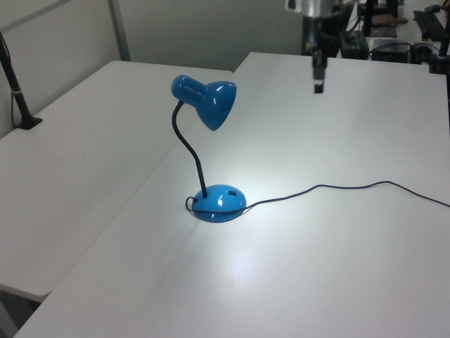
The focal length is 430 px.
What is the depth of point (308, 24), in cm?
92.0
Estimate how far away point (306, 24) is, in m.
0.924
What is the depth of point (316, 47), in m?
0.930
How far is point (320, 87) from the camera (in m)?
0.999
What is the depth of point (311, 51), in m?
0.956
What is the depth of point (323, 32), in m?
0.911
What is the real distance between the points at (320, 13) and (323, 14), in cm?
0.5
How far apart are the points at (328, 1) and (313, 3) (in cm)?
2.8
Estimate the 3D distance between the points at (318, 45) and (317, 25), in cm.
4.1
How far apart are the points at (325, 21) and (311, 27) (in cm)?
3.2
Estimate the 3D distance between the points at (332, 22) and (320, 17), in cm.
2.7
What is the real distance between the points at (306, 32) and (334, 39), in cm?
6.2
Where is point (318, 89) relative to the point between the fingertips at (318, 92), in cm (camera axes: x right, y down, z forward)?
-0.5, -0.5, -1.7
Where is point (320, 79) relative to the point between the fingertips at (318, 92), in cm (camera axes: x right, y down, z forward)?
-0.3, -2.4, -3.6
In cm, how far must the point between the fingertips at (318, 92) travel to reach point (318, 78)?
5.4
